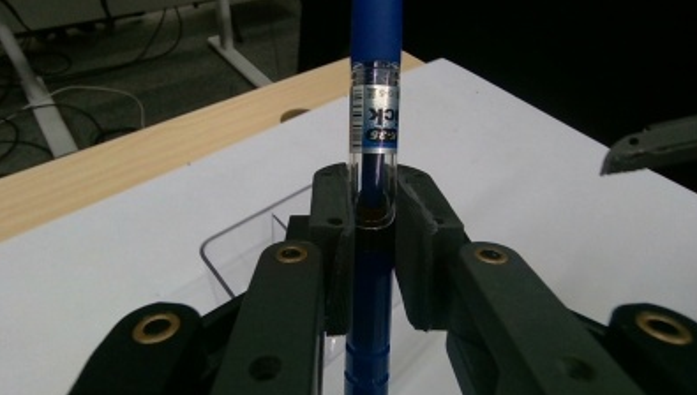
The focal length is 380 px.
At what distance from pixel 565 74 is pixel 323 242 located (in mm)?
876

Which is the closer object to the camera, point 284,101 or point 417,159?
point 417,159

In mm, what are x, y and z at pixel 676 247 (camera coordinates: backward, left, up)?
(-358, -304, -47)

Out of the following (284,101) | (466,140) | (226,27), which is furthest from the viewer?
(226,27)

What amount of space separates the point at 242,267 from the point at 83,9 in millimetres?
1476

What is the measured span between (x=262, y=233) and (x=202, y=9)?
215.8 cm

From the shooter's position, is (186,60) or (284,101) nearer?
(284,101)

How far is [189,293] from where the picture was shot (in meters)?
0.271

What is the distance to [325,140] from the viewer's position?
40.1 centimetres

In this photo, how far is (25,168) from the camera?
116.0 centimetres

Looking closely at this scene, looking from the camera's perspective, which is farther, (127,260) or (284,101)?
(284,101)

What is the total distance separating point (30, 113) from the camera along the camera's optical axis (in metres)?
1.318

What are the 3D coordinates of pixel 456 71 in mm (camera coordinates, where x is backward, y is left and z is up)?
(-535, -150, 176)

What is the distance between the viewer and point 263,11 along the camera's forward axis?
2.028 meters

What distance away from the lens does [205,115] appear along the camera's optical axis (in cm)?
43.9

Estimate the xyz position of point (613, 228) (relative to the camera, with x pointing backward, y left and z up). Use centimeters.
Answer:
(-36.5, -25.1, -2.9)

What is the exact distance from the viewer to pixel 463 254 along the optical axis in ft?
0.246

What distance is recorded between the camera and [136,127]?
1326 mm

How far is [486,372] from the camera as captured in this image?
6.7 cm

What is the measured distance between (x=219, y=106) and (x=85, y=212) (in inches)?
7.88

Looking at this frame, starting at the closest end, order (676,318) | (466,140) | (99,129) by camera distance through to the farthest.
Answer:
(676,318) → (466,140) → (99,129)

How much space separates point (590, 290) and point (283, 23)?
1982mm

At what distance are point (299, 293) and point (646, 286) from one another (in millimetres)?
371
